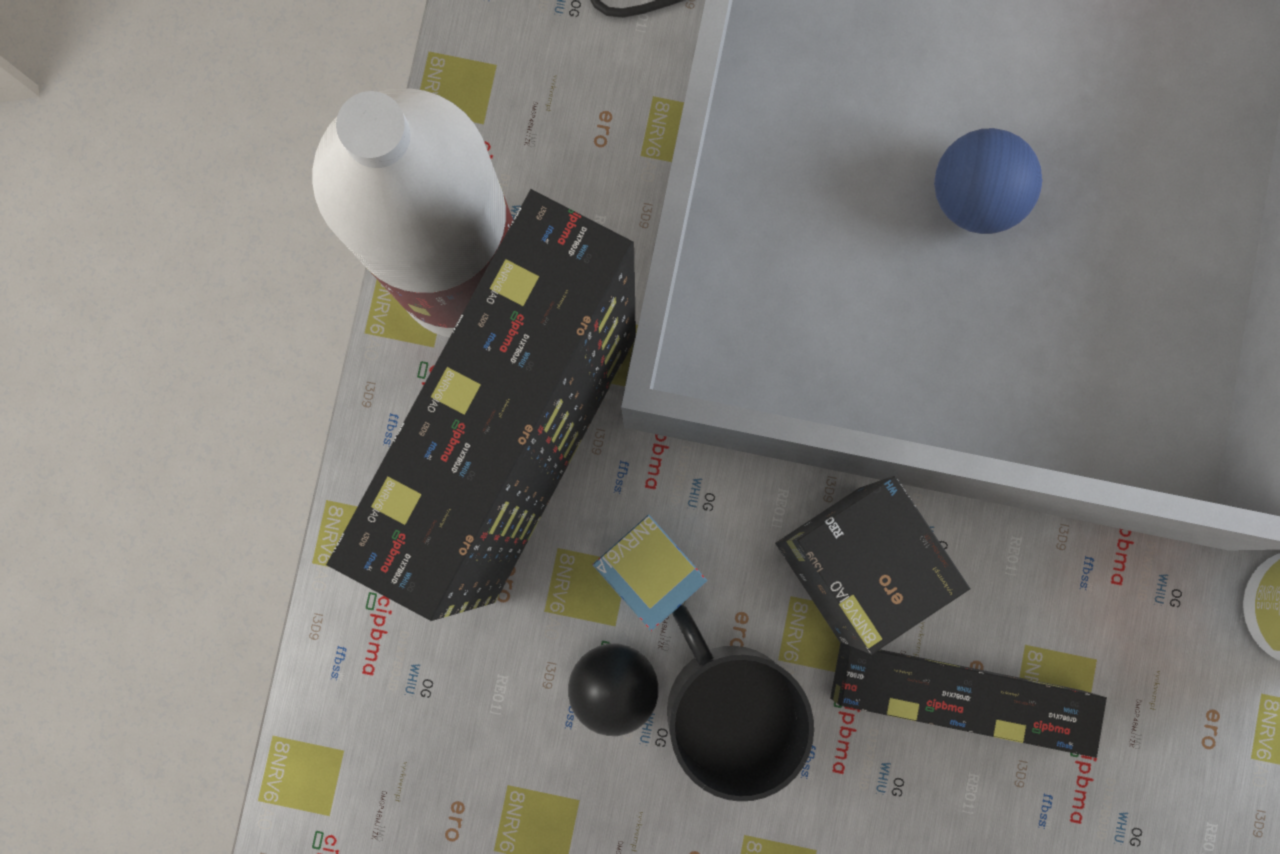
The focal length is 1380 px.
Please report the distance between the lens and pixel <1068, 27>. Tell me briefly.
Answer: Somewhere near 36.4 in.
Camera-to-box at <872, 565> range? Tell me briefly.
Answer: It's 30.1 in away.
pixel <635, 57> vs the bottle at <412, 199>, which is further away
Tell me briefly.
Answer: Pixel <635, 57> is more distant.
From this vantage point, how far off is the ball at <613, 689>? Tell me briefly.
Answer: Its depth is about 32.7 in.
